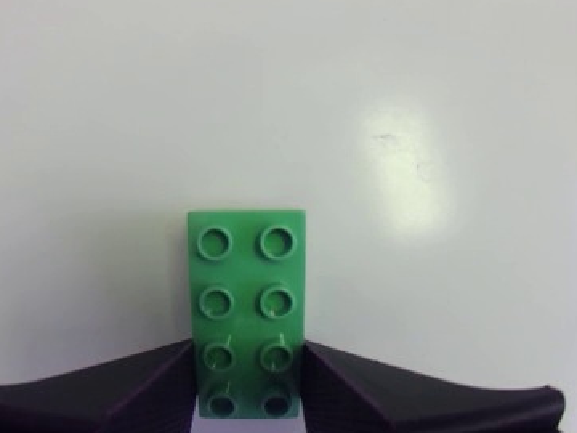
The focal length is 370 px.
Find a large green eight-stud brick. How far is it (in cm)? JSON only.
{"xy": [247, 310], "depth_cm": 10.6}
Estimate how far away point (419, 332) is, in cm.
12.0
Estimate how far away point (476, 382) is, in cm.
11.9
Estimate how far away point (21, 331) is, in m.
0.131
